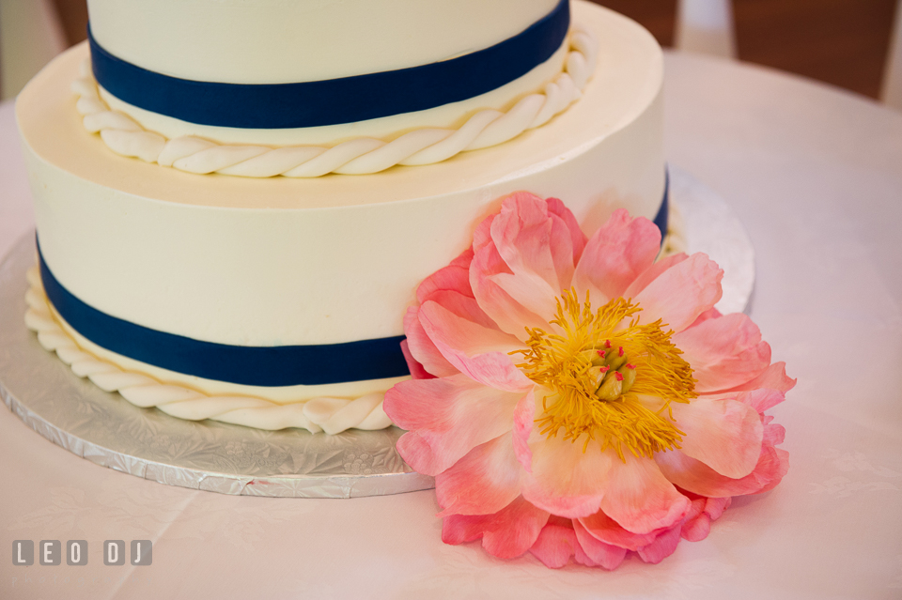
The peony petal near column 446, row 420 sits 549 millimetres from the camera.
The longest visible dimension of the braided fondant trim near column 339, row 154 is 225 millimetres.
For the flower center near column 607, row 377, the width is 80 millimetres.
